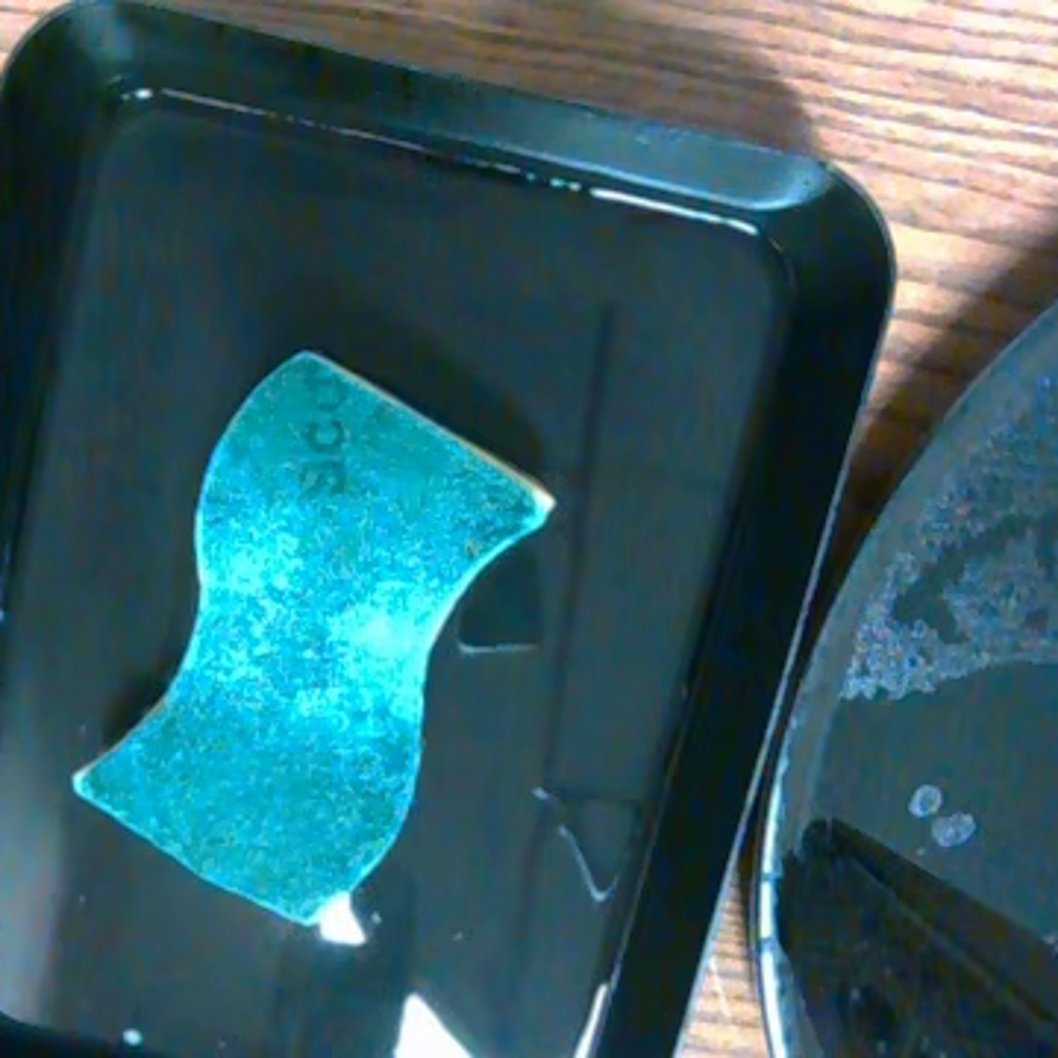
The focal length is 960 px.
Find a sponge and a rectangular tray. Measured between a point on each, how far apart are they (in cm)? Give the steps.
Sponge: at (321, 633), depth ≈ 21.2 cm
Rectangular tray: at (27, 442), depth ≈ 23.3 cm
Difference across the image ≈ 8.6 cm
Depth difference = 23.3 - 21.2 = 2.1 cm
Straight-line distance = √(difference across the image² + depth difference²) = √(8.6² + 2.1²) = 8.9 cm
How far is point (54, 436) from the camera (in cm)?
23.5
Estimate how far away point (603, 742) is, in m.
0.24
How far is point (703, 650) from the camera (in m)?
0.24
